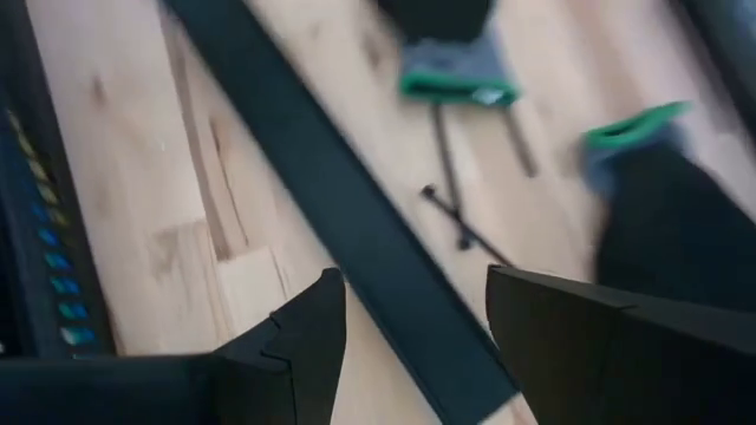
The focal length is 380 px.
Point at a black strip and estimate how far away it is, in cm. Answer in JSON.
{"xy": [444, 348], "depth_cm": 23.0}
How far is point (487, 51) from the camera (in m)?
0.262
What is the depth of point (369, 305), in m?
0.234
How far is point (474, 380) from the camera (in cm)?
22.6
